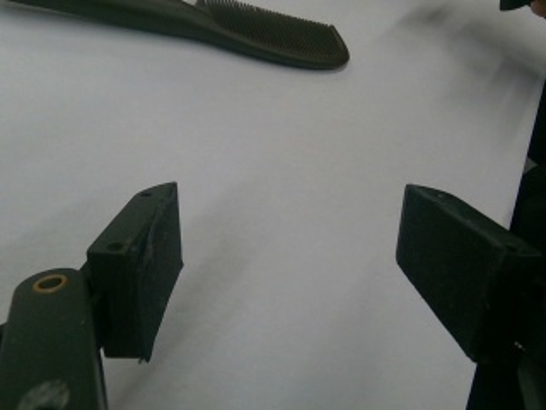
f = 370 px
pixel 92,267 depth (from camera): 6.7 centimetres.
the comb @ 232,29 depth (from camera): 21.5 centimetres.
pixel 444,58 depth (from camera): 32.3 centimetres.
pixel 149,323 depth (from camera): 7.4 centimetres.
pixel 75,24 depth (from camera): 18.3 centimetres.
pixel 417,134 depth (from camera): 25.1 centimetres.
